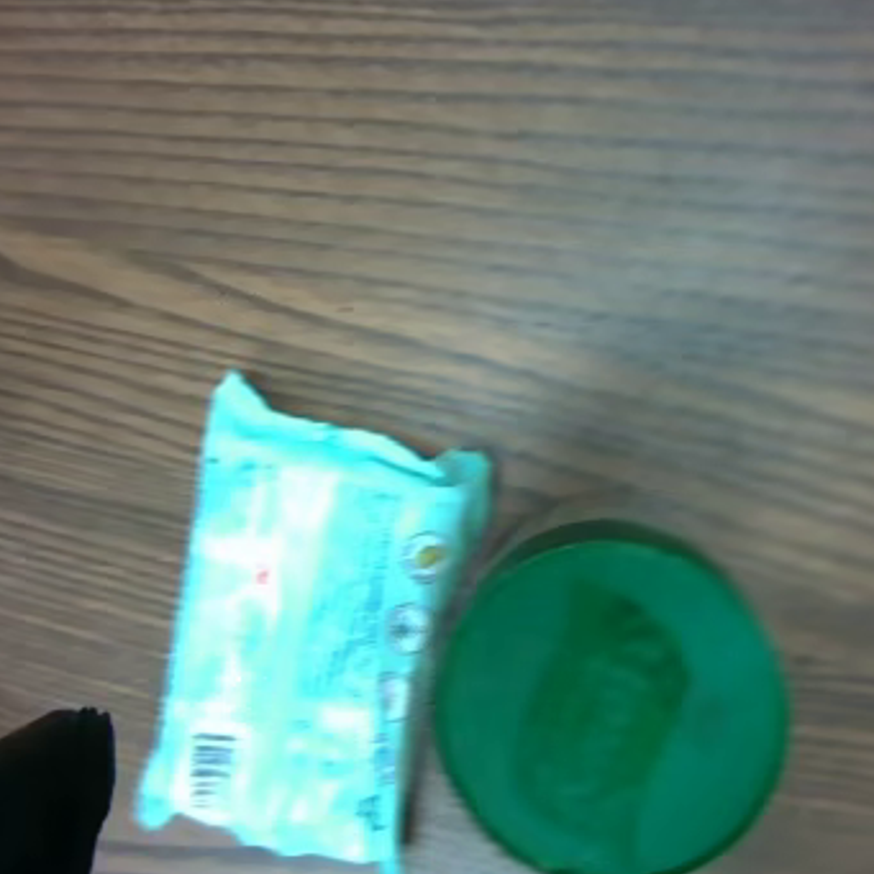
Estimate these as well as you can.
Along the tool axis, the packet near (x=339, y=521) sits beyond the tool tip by 11.5 centimetres.
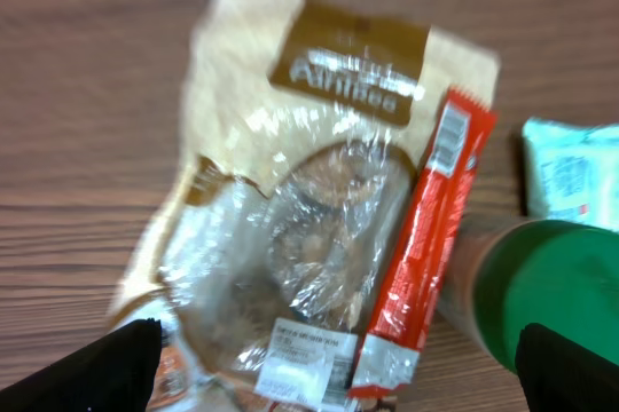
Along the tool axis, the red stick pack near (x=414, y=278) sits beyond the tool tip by 7.3 centimetres.
